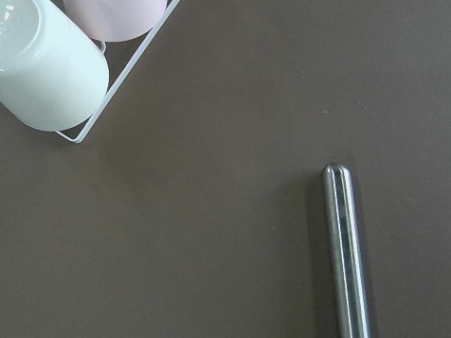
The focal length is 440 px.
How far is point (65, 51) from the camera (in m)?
0.253
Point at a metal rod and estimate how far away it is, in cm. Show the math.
Position in the image: (345, 245)
Edge pixels: (331, 252), (359, 249)
Apparent span = sqrt((359 - 331)**2 + (252 - 249)**2) = 28 px
Actual span ~ 2.1 cm
Depth = focal length * actual span / apparent span = 440 * 2.1 / 28 = 33.0 cm
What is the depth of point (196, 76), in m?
0.397
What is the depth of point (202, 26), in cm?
40.6
